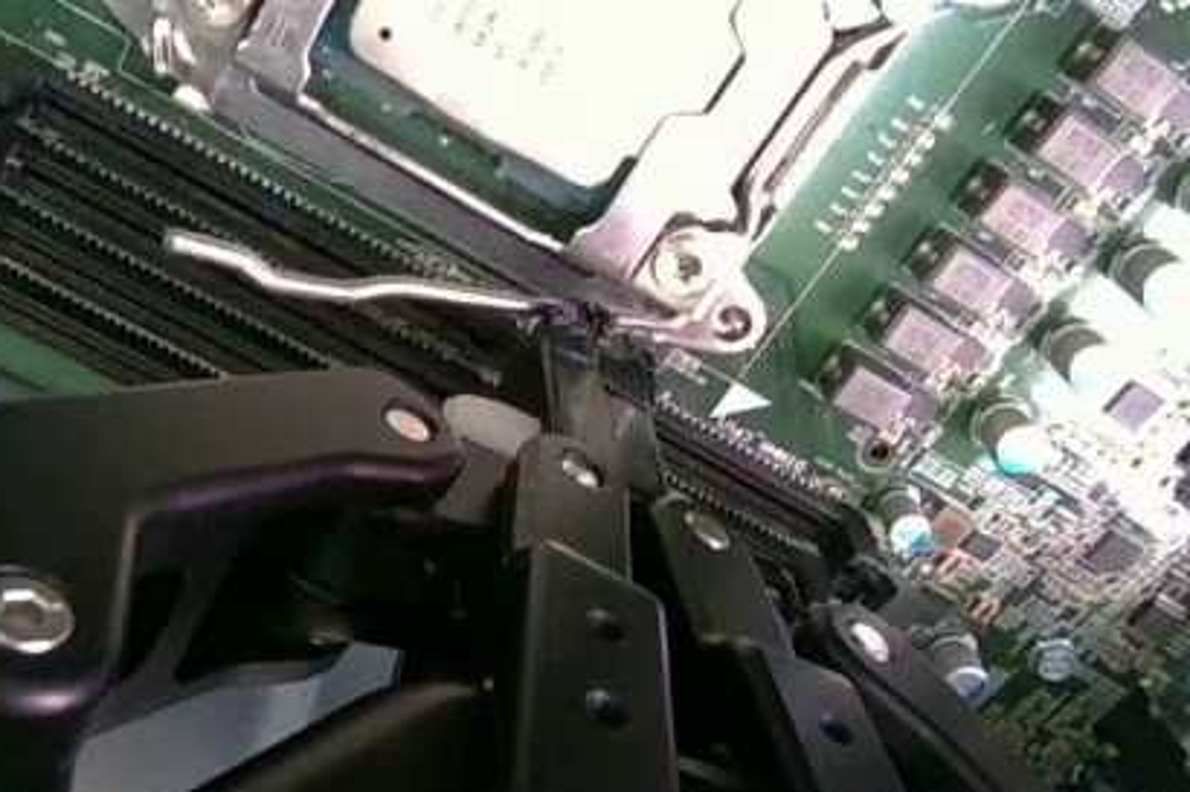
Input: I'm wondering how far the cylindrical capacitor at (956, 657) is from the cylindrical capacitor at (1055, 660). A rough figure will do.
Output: 19 mm
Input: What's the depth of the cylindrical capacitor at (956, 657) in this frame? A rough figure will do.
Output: 187 mm
